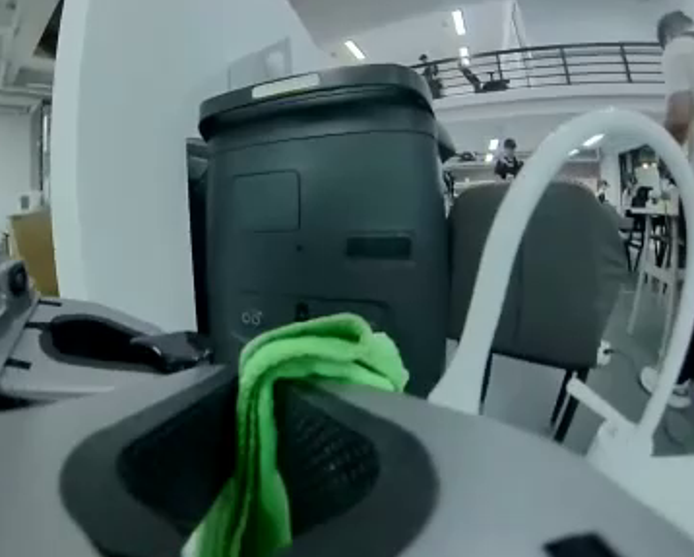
**what is distance of pixel (464, 131) to the camera**
185.3 inches

**Depth reading at pixel (30, 352)?**
3.4 inches

**depth from camera for pixel (398, 51)**
182.6 inches

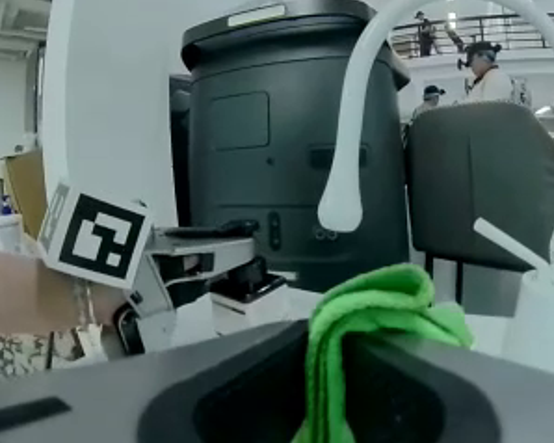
**what is distance of pixel (473, 172) to the camera**
21.6 inches

**Depth reading at the cloth at (331, 442)?**
3.9 inches

**depth from camera for pixel (372, 311)**
3.7 inches

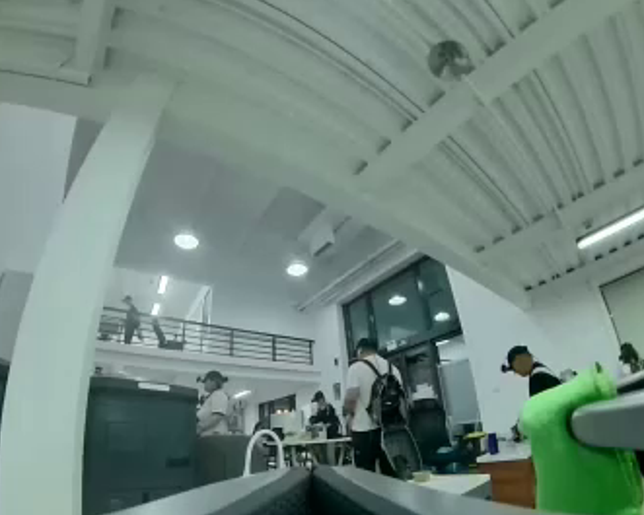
**what is distance of pixel (464, 131) to the camera**
77.8 inches

**Depth reading at pixel (460, 142)?**
81.0 inches

**depth from camera for pixel (127, 150)**
43.1 inches

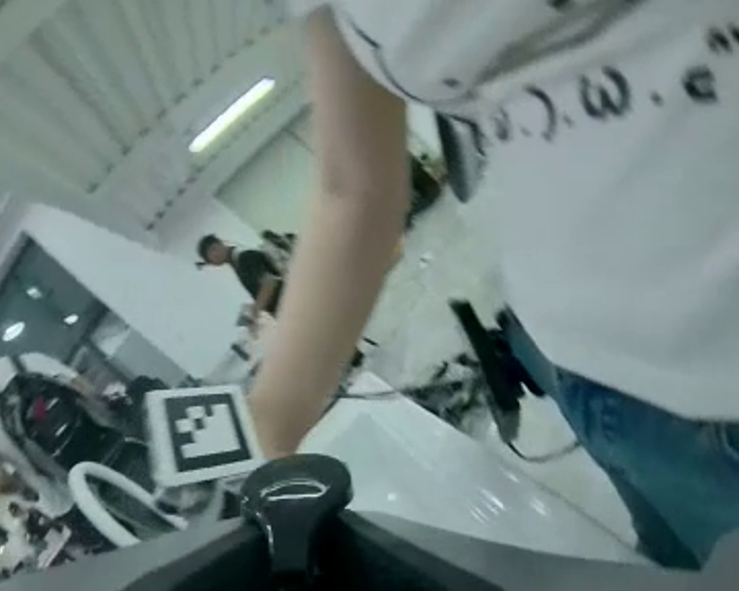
**what is distance of pixel (79, 282) to the camera**
141.0 inches

**Depth reading at pixel (150, 181)?**
122.1 inches

**depth from camera for pixel (210, 294)**
172.8 inches

